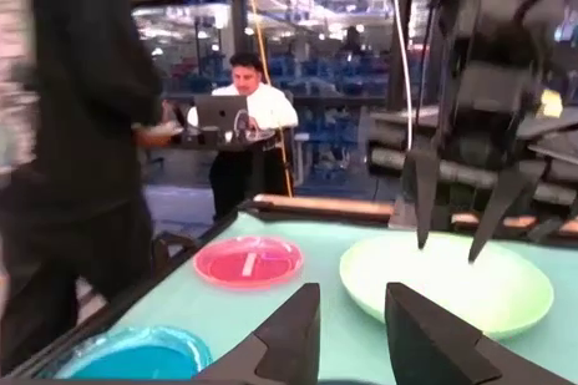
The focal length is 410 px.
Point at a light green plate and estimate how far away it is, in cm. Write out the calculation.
Pixel: (493, 292)
Endpoints: (341, 265), (552, 299)
Size in the image = √((552 - 341)² + (299 - 265)²) = 214 px
Actual size ≈ 24.8 cm
Distance = focal length × actual size / size in the image = 410 × 24.8 / 214 = 47.5 cm
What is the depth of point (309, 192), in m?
3.233
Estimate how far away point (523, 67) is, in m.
0.292
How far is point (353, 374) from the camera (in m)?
0.382
